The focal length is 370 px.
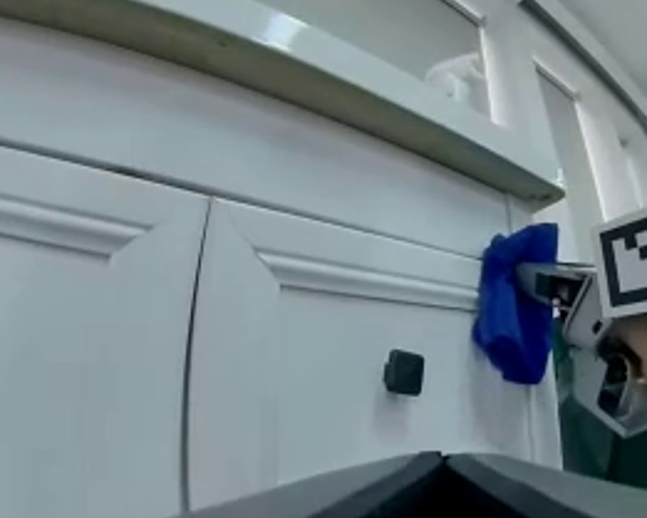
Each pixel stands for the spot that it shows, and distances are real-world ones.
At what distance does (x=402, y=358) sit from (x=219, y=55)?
25.0 centimetres

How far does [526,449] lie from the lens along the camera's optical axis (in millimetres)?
285

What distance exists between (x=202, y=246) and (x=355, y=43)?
138.7cm

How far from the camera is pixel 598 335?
0.635 ft

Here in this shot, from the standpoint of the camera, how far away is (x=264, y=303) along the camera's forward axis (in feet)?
0.786

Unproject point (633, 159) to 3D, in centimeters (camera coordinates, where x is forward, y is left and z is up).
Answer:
(245.6, -261.2, 92.5)

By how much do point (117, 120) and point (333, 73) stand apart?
151 millimetres

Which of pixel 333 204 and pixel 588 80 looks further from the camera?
pixel 588 80

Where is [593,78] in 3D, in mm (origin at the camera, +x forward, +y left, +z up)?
(2152, -1919, 1419)

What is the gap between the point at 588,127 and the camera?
2169 millimetres

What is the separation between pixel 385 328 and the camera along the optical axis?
0.273 metres

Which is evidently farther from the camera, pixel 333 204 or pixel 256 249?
pixel 333 204

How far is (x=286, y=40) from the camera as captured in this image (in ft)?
0.854

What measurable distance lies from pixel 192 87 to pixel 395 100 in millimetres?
153

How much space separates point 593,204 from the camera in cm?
189.3

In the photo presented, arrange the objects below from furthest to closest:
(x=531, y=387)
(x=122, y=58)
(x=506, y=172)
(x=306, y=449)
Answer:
(x=506, y=172) > (x=531, y=387) > (x=122, y=58) > (x=306, y=449)

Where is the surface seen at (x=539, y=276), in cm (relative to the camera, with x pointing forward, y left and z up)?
(27.0, -17.4, -1.4)

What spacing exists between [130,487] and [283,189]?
0.204 metres

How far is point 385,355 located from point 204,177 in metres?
0.174

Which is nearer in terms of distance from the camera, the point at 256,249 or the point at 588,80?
the point at 256,249

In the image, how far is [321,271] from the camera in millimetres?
259

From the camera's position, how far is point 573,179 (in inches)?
72.65

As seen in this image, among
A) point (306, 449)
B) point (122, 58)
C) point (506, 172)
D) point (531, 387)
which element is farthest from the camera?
point (506, 172)
